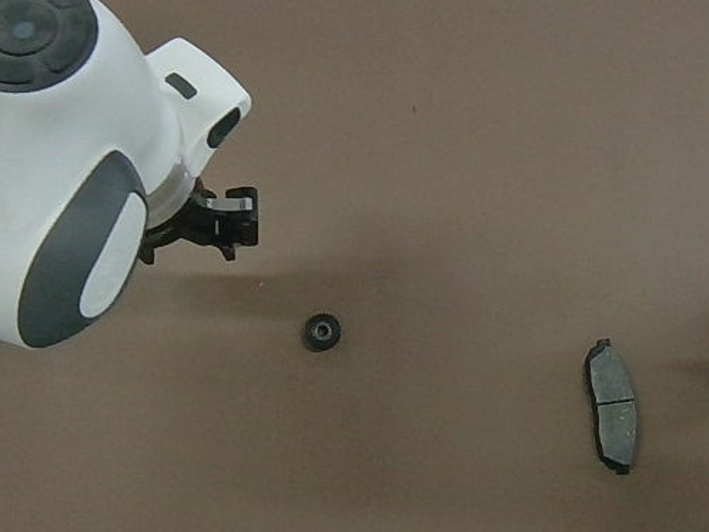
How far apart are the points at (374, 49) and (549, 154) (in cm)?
19.1
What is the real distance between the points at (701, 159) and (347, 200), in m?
0.327
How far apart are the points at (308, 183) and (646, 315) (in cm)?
33.0
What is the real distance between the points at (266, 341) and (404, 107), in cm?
24.9
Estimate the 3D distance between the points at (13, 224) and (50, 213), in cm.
1.8
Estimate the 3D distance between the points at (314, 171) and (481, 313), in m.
0.200
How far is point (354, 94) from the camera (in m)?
0.903
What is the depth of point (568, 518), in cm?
85.7
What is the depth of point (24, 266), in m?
0.477
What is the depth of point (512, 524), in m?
0.853
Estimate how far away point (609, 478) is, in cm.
85.9
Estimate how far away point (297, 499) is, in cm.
85.4
